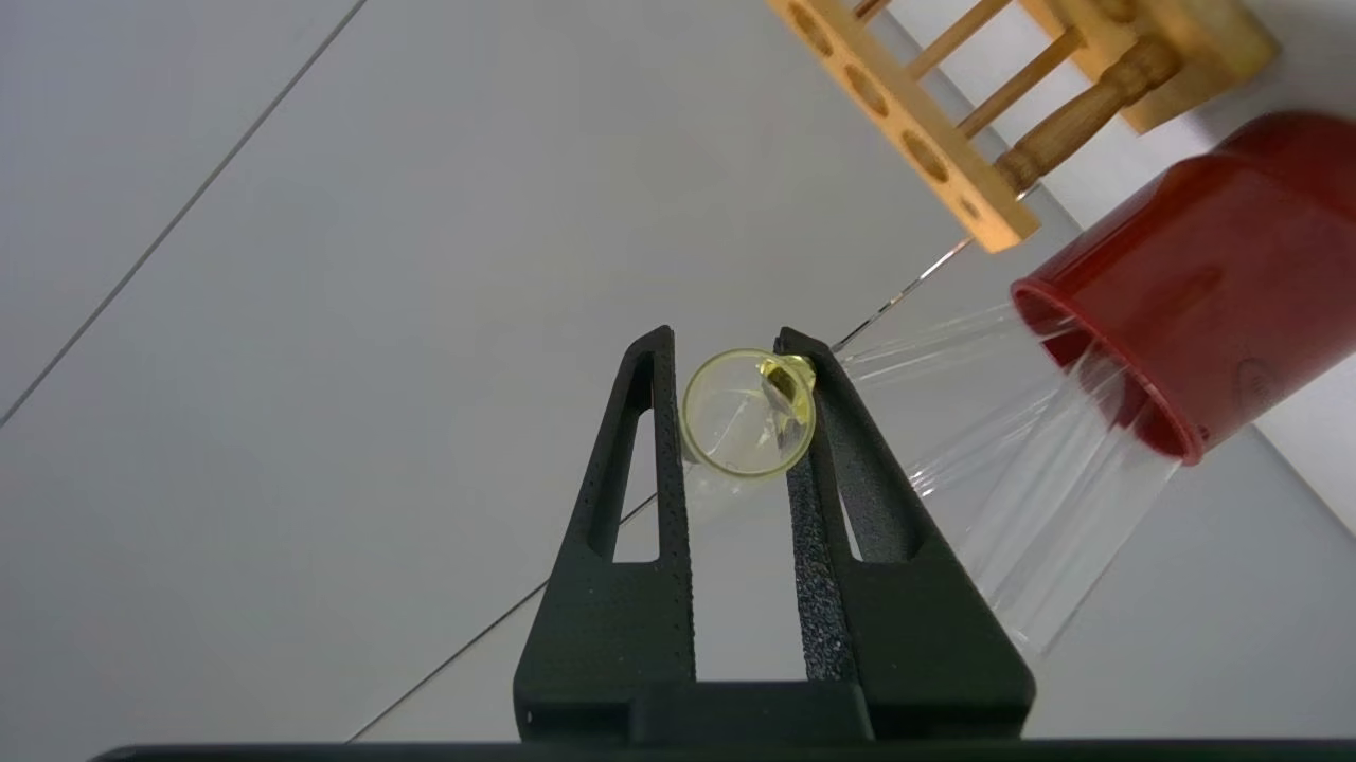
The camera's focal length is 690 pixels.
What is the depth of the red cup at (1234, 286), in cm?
20.9
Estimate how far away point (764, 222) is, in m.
0.447
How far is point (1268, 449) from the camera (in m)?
0.409
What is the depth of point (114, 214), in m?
0.500
